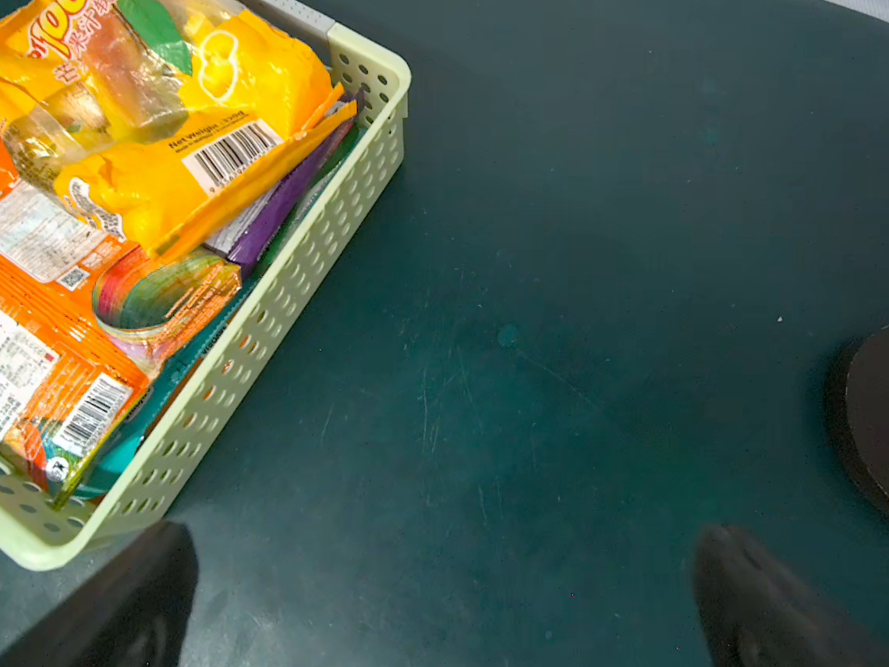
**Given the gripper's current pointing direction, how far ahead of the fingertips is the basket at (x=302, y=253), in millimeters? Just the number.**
205

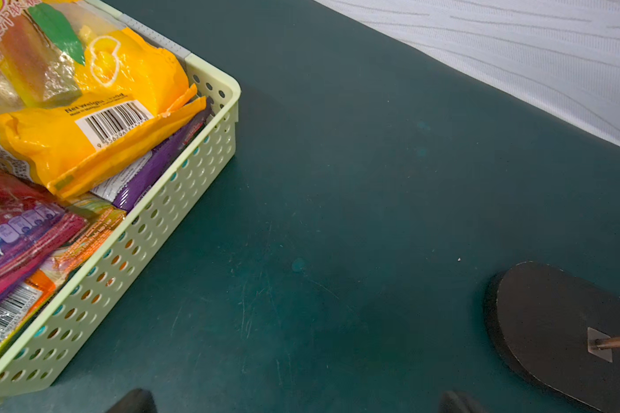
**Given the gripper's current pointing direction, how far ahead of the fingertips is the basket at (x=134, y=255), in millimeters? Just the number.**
157

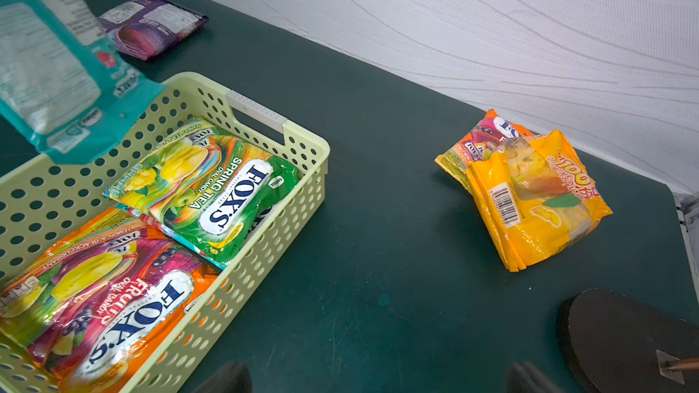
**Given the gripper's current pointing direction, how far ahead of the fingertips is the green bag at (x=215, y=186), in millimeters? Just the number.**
220

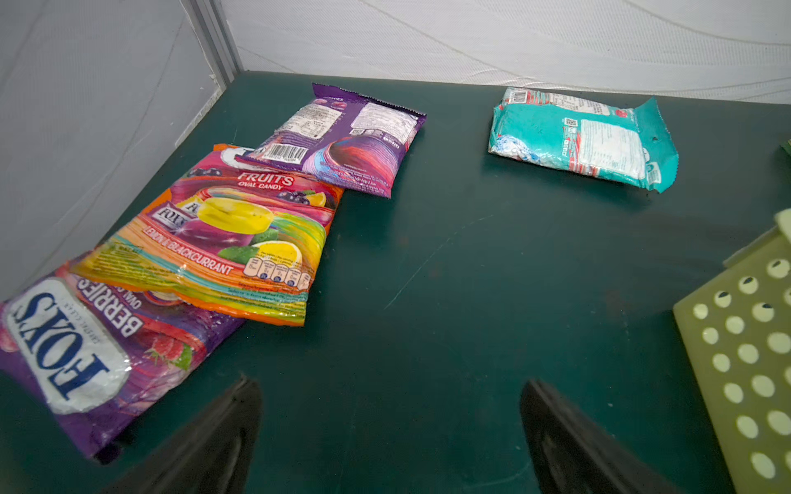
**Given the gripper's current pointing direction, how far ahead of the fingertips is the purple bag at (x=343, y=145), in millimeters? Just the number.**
198

